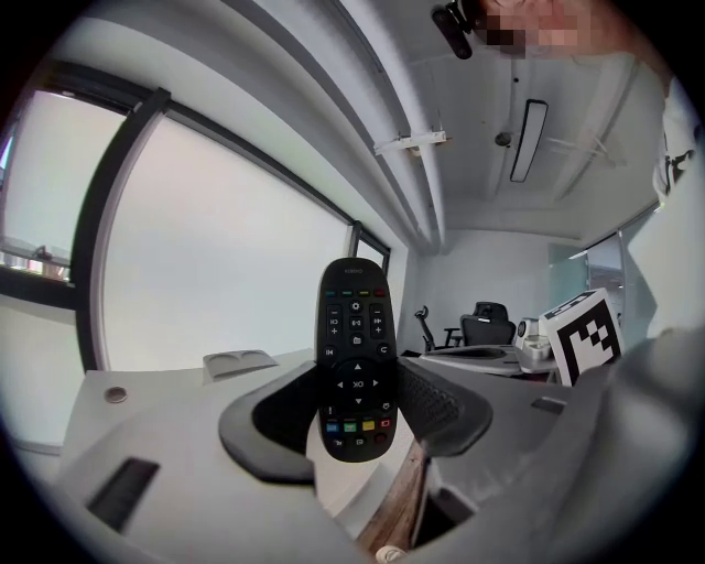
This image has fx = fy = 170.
From the camera's point of view, which is nearer: the spot at pixel column 454, row 269 or the spot at pixel column 466, row 315?
The spot at pixel column 466, row 315
Which would the camera see as farther away: the spot at pixel column 440, row 137 or the spot at pixel column 329, row 260?
The spot at pixel column 329, row 260
quick check: the spot at pixel column 381, row 163 or the spot at pixel column 400, row 334 closer to cam?
The spot at pixel column 381, row 163
distance from camera to the spot at pixel column 453, row 267?
2.7 metres
